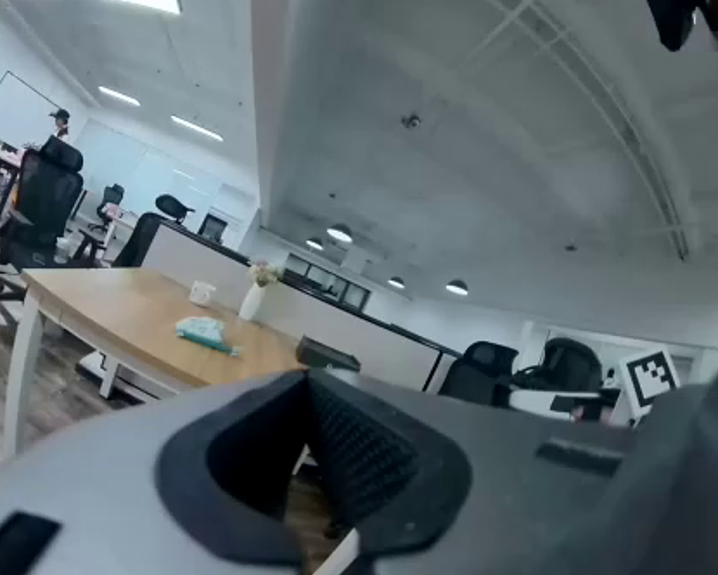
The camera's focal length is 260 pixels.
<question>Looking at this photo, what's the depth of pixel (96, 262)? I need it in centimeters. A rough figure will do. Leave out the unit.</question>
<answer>125</answer>
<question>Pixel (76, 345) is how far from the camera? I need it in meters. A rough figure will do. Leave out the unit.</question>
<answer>1.03</answer>
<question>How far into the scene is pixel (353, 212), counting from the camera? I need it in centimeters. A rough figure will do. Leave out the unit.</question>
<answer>569</answer>
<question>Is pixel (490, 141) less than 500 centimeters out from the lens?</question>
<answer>yep</answer>
